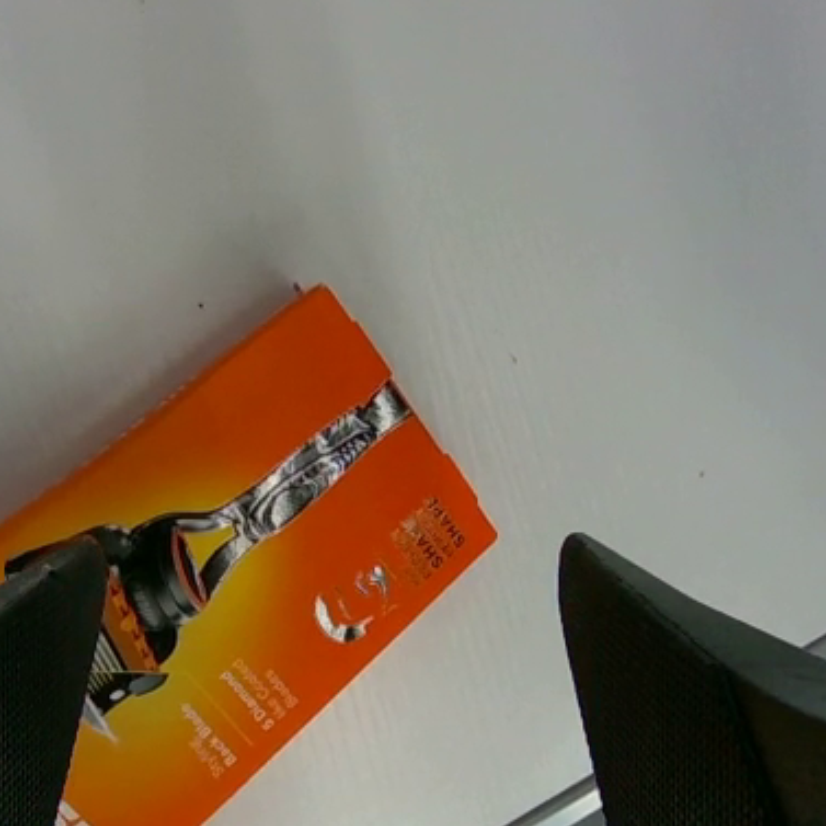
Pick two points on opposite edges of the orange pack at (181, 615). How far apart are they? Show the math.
Real size ≈ 9.9 cm
Opposite edges: (74, 474), (281, 746)
Apparent size = √((281 − 74)² + (746 − 474)²) = 342 px
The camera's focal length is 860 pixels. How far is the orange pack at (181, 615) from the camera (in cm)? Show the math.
Distance = focal length × real size ÷ apparent size = 860 × 9.9 ÷ 342 = 24.9 cm
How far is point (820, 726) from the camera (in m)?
0.069
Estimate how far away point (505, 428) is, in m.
0.298
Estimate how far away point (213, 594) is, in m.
0.241
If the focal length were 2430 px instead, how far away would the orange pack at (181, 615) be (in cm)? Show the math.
Distance = focal length × real size ÷ apparent size = 2430 × 9.9 ÷ 342 = 70.3 cm
